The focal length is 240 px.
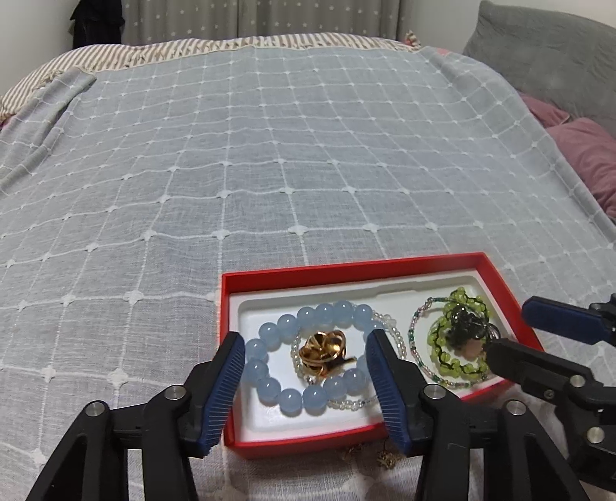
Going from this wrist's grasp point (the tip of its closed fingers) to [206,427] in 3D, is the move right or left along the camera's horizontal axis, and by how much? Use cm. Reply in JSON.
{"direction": "left", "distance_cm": 2.9}

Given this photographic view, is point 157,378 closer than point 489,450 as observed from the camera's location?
No

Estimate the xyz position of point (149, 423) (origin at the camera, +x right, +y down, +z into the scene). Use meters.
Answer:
(-0.045, 0.047, 0.057)

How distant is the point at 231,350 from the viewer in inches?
3.85

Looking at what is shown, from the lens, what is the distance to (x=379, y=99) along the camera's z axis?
1.463 ft

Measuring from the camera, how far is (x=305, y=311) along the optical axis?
0.474ft

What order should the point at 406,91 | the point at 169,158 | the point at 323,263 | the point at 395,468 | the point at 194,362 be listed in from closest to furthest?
the point at 395,468
the point at 194,362
the point at 323,263
the point at 169,158
the point at 406,91

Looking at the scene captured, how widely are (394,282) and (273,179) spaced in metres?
0.19

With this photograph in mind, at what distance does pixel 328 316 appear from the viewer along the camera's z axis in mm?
145

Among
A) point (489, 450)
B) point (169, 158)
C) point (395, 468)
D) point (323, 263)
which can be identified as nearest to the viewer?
point (489, 450)

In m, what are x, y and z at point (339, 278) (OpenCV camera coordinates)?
(0.018, 0.012, 0.156)

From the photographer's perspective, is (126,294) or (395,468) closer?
(395,468)

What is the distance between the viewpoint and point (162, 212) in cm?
24.4

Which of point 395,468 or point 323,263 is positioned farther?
point 323,263

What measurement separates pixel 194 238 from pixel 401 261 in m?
0.17

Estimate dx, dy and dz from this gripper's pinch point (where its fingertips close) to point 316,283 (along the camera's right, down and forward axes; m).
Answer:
(0.005, -0.020, 0.023)

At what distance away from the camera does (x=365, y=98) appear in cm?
44.4

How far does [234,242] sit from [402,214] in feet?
0.57

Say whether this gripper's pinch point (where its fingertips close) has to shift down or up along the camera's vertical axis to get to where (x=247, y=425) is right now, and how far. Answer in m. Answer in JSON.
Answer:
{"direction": "down", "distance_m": 0.038}

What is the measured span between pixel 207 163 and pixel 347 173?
16.9 centimetres

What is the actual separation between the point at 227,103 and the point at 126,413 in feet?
1.58

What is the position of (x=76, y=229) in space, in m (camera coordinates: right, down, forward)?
(-0.254, -0.030, 0.221)

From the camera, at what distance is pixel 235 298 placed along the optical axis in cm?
14.4

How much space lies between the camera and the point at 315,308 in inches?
5.85

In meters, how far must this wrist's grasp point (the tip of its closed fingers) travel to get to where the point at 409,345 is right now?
0.06

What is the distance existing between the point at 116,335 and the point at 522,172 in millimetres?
589

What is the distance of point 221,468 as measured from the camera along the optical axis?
0.363 feet
